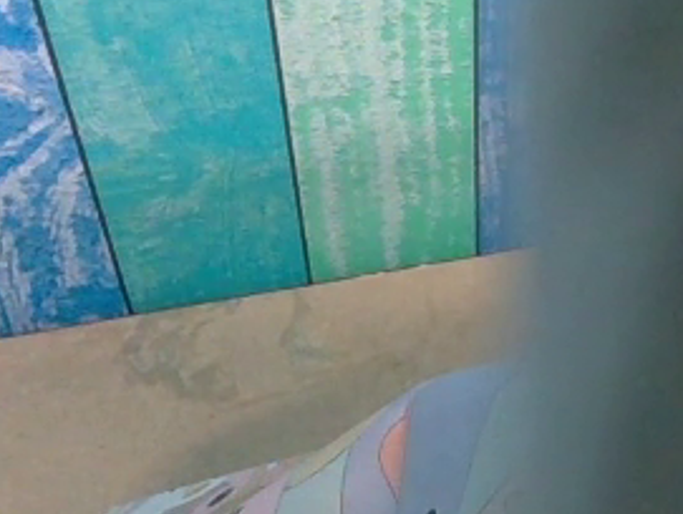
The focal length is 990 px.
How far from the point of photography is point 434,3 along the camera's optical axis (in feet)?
1.504

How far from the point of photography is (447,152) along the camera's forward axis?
1.680 feet

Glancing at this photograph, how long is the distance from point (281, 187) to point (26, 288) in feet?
0.451

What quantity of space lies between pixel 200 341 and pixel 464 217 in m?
0.154

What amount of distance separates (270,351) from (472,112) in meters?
0.156

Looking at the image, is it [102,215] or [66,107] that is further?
[102,215]

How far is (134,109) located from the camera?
0.475m

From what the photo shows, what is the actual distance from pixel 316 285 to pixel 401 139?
91 millimetres

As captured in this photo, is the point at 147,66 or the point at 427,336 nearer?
the point at 147,66

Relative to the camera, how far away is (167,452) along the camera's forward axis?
0.460 metres

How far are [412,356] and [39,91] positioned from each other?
20.8 centimetres

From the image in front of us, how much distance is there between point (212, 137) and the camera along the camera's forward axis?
0.490 m

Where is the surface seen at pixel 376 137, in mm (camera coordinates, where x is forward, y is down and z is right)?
(501, -60, 19)

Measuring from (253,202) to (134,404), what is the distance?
4.49 inches

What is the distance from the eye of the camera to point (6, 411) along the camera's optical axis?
1.595 ft

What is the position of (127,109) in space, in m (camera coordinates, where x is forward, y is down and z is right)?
(0.474, -0.068, -0.096)

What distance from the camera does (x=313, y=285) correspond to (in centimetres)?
53.1

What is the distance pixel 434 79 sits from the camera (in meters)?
0.484

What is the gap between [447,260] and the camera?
1.827 ft

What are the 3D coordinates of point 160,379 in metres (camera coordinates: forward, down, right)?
(0.492, 0.058, -0.084)
